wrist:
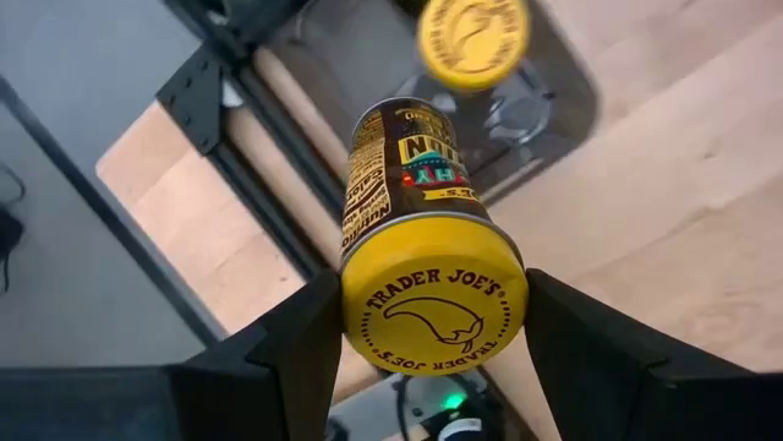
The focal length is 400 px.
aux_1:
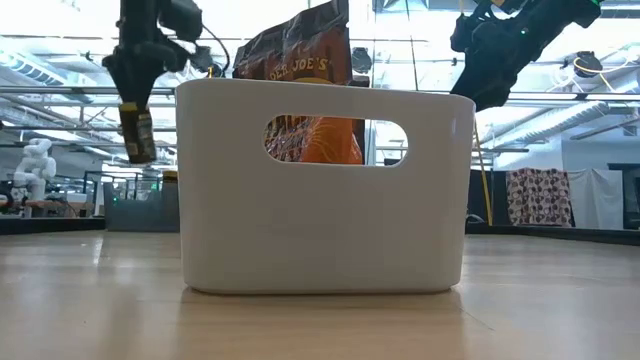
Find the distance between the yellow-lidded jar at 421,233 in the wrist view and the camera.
It's roughly 85 millimeters from the lens.

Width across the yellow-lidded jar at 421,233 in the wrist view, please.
40 millimeters

